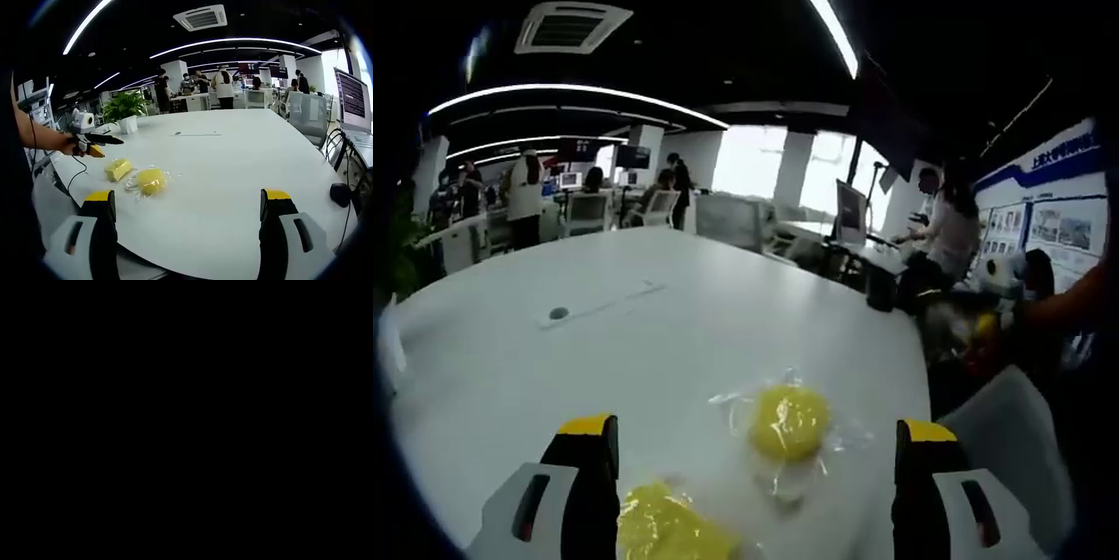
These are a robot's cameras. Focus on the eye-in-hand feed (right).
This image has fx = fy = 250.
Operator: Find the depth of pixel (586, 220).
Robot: 185.6 cm
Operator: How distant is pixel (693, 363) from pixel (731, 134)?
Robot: 578.6 cm
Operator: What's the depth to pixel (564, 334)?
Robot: 29.2 cm
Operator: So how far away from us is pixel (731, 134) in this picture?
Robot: 455.1 cm
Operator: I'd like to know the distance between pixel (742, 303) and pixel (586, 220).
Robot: 226.4 cm
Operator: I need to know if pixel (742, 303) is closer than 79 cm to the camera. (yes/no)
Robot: yes
